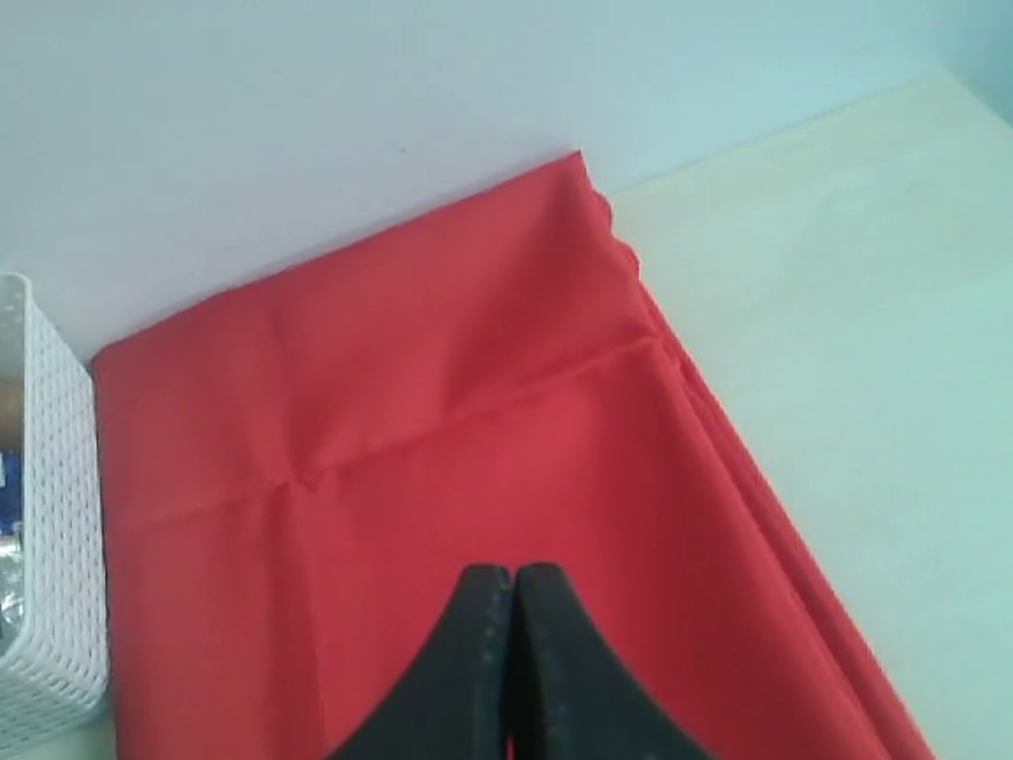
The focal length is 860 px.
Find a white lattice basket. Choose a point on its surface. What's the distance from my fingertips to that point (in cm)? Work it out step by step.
Where the fingertips would meet: at (504, 616), depth ≈ 12.0 cm
White lattice basket: at (44, 688), depth ≈ 35.4 cm
Ahead = object depth − fingertip depth = 35.4 − 12.0 = 23.4 cm
Right of the fingertips ≈ -18.7 cm
Down from the fingertips ≈ 9.0 cm
Distance = √(ahead² + right² + down²) = √(23.4² + (-18.7)² + 9.0²) = 31.3 cm
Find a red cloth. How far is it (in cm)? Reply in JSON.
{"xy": [459, 390], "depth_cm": 44.6}
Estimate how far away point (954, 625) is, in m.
0.358
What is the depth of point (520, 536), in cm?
40.0
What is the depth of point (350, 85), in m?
0.414
